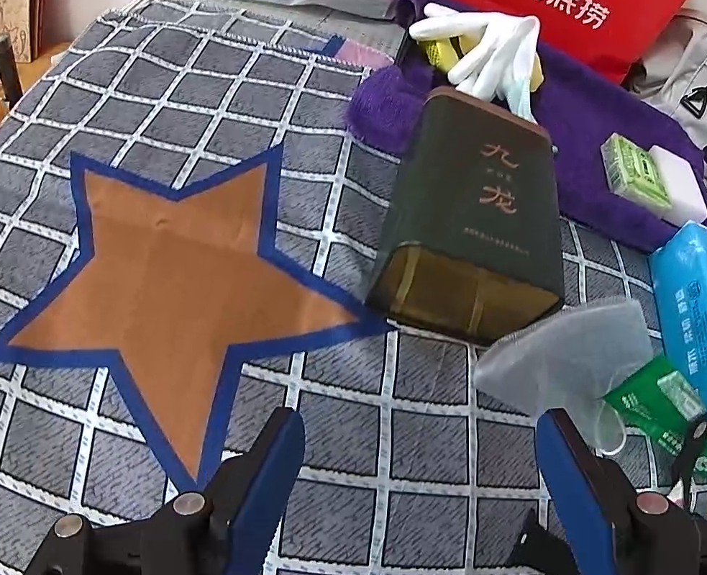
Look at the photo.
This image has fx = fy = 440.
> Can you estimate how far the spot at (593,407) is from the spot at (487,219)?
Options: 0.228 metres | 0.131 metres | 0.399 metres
0.131 metres
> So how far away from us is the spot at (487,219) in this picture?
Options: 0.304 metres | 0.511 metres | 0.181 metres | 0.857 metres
0.181 metres
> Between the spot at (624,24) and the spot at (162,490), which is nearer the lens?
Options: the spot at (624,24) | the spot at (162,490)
the spot at (162,490)
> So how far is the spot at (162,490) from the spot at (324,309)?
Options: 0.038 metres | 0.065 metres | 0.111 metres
0.111 metres
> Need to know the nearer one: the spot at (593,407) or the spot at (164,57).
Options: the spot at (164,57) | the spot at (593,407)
the spot at (593,407)
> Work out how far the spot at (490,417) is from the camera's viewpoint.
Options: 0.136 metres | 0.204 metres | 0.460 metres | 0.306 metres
0.204 metres
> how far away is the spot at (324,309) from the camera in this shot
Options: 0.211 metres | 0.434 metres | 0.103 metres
0.211 metres
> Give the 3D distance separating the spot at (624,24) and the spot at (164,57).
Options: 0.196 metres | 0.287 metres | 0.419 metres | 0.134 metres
0.419 metres
